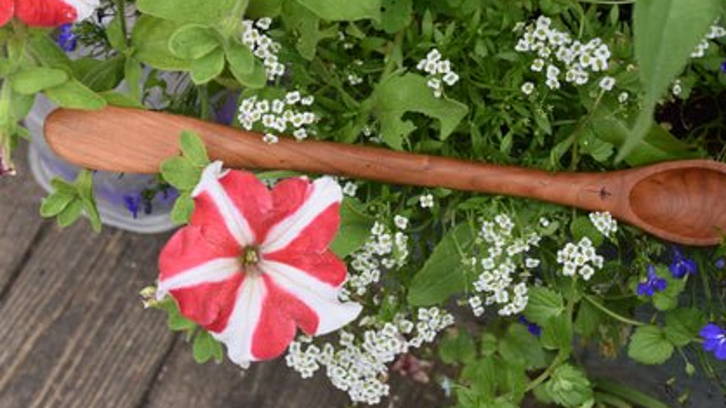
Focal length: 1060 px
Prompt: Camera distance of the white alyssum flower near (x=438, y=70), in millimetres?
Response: 420 millimetres

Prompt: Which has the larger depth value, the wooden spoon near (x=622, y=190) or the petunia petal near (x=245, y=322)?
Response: The wooden spoon

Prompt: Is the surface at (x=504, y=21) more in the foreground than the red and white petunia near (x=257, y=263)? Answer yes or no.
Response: No

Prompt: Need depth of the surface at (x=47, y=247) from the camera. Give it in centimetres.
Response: 58.8 centimetres

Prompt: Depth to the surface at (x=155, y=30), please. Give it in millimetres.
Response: 407 millimetres

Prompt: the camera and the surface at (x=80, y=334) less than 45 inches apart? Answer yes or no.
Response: Yes

